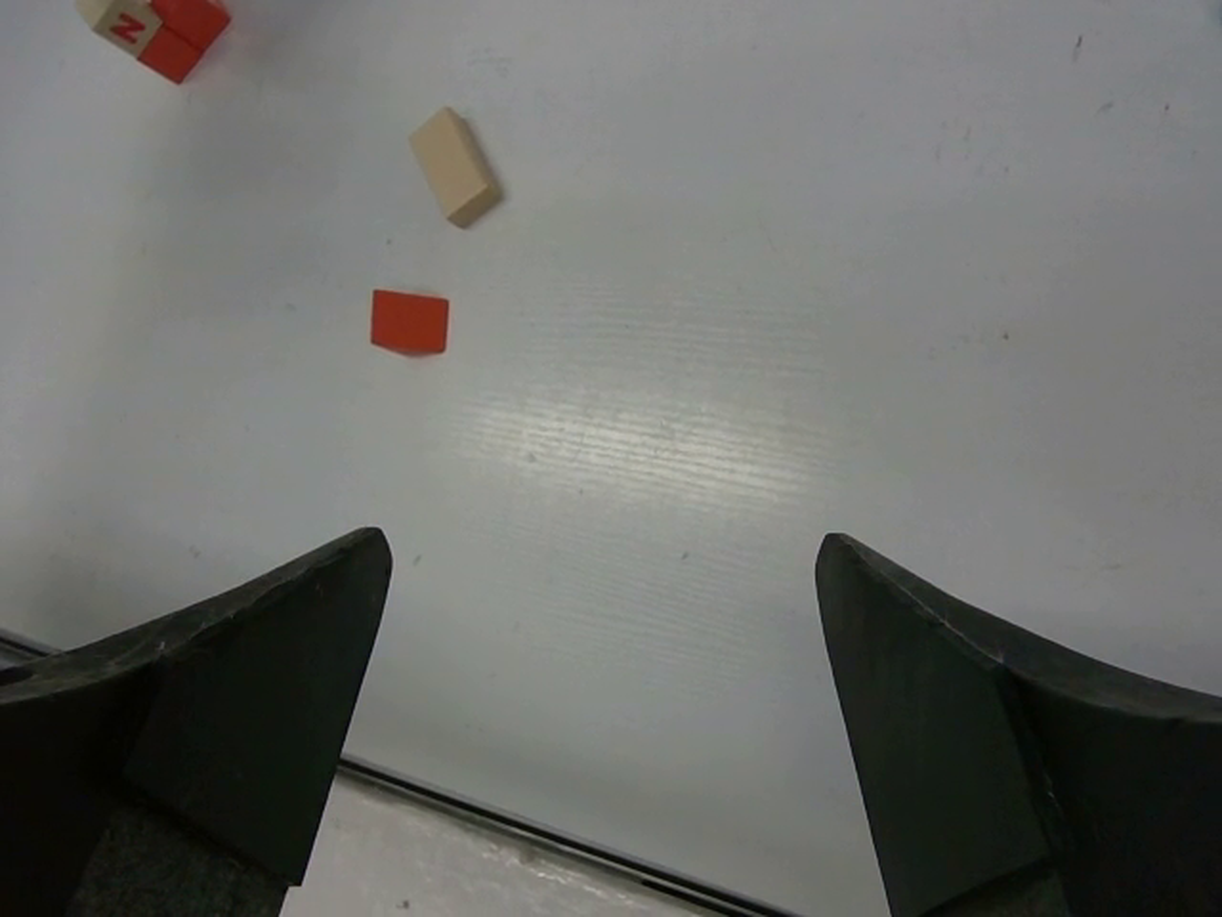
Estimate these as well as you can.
Width across the red wedge, please. Give it in centimeters. 3.9 centimetres
What's the distance to the tan slab from the camera position? Give it in centimeters. 38.8 centimetres
Depth reading at the red wedge? Give it in centimeters. 38.9 centimetres
